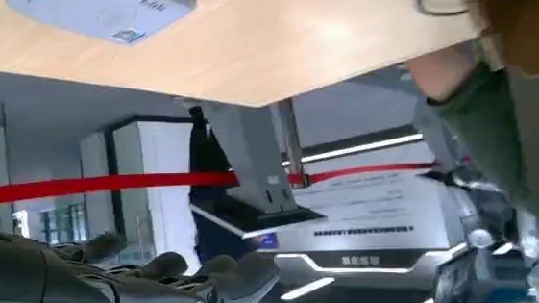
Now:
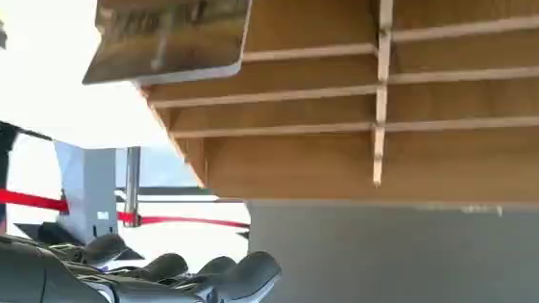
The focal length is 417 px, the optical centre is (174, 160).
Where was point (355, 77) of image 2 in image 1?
out of view
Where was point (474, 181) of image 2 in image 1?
out of view
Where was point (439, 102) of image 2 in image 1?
out of view
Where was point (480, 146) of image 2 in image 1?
out of view
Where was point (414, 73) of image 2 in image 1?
out of view
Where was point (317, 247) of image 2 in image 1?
out of view
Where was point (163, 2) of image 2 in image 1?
out of view
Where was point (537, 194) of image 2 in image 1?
out of view
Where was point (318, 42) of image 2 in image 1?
out of view
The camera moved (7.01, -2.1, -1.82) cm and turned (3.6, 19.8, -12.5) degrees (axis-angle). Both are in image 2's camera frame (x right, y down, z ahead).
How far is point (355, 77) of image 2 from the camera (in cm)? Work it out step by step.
In image 1: out of view, so can't triangulate
Estimated depth ≈ 17.1 cm
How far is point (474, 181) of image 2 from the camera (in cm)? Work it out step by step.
In image 1: out of view, so can't triangulate
Estimated depth ≈ 20.9 cm
